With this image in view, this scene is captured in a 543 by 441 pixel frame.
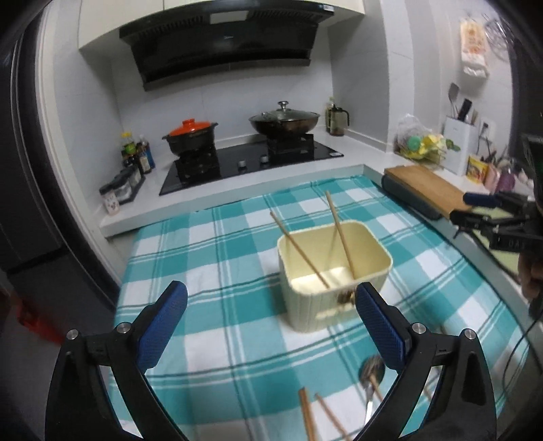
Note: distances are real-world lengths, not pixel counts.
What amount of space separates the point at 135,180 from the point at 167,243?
0.441 metres

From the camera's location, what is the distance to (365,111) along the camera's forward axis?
34.45 inches

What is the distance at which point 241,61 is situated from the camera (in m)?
0.786

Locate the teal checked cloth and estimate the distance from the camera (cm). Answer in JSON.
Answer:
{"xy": [217, 271], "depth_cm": 44.9}

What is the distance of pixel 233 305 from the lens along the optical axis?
1.233 feet

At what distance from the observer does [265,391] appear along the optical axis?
0.240m

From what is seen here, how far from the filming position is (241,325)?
0.339 m

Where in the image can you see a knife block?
(460, 144)

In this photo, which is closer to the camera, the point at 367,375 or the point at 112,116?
the point at 367,375

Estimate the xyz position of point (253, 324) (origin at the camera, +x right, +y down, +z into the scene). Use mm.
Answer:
(-29, 175, 341)

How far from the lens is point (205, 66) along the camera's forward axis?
74.9 centimetres

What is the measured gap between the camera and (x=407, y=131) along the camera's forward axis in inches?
28.22

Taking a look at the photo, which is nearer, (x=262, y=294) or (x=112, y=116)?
(x=262, y=294)

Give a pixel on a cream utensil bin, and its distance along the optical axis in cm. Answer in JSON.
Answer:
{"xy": [334, 273], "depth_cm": 40.8}

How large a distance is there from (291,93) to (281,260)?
1083 mm

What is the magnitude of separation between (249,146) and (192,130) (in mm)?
357

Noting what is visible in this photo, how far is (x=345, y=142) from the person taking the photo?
0.969 m

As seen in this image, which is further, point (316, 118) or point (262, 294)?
point (316, 118)

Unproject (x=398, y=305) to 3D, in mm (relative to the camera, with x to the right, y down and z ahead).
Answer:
(246, 154, 325)

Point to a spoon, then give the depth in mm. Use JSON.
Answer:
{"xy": [372, 373], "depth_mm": 225}

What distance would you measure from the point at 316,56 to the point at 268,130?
2.205 feet
